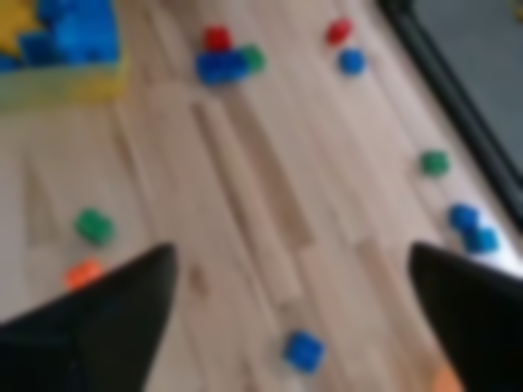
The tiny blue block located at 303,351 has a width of 4 cm.
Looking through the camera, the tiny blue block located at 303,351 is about 37 cm away.
